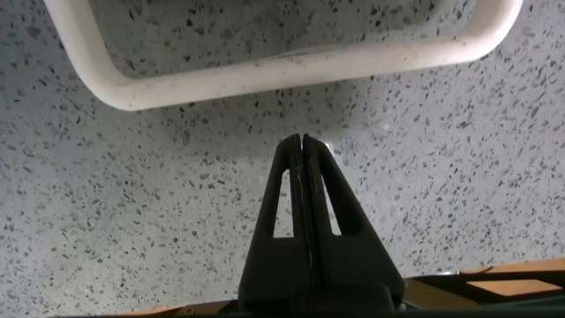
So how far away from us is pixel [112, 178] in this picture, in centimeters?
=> 14.9
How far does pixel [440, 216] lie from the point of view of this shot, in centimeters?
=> 17.4
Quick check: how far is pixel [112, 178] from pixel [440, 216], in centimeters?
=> 19.0
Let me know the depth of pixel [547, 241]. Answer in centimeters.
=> 18.8
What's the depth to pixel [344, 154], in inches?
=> 6.0
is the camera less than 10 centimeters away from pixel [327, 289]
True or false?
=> true
